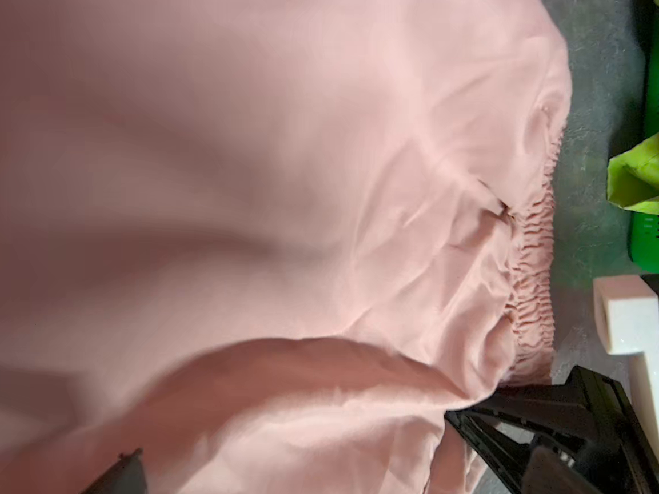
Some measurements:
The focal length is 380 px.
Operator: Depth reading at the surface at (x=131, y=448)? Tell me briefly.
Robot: The surface at (x=131, y=448) sits 5.2 in from the camera.
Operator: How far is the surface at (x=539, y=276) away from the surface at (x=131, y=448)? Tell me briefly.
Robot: The distance separating the surface at (x=539, y=276) and the surface at (x=131, y=448) is roughly 9.8 in.
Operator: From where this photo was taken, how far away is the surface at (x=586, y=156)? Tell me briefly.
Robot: The depth of the surface at (x=586, y=156) is 14.7 in.
